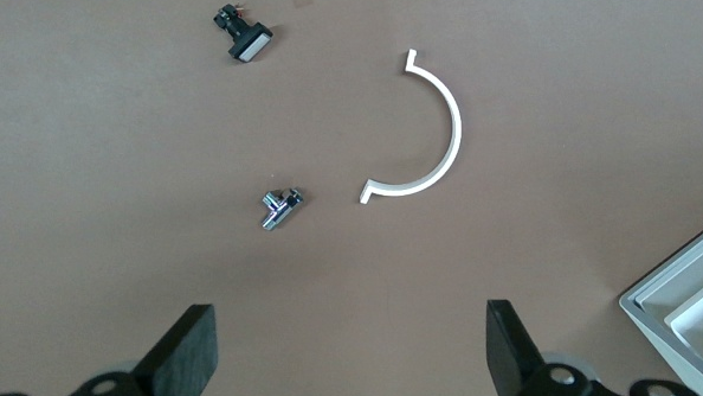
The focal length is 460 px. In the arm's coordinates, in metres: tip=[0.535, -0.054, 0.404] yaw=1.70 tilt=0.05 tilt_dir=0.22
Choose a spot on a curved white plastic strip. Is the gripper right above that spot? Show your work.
Curved white plastic strip: at (417, 186)
Spot straight below the gripper: (373, 145)
Offset right in the image ≈ 0.053 m
Offset up in the image ≈ -0.049 m
Image right, in the arm's axes = (cos(yaw), sin(yaw)) = (cos(1.70), sin(1.70)) = (-0.129, 0.992)
Image up, in the arm's axes = (-sin(yaw), cos(yaw)) = (-0.992, -0.129)
Move = offset right × image right + offset up × image up = 0.053 × (-0.129, 0.992) + (-0.049) × (-0.992, -0.129) = (0.042, 0.059) m
Goal = tip + move = (0.535, -0.054) + (0.042, 0.059) = (0.577, 0.005) m
Length of the move = √(0.042² + 0.059²) = 0.072 m
Lined up (within 0.02 m)? 0.072 ≥ 0.02, so no
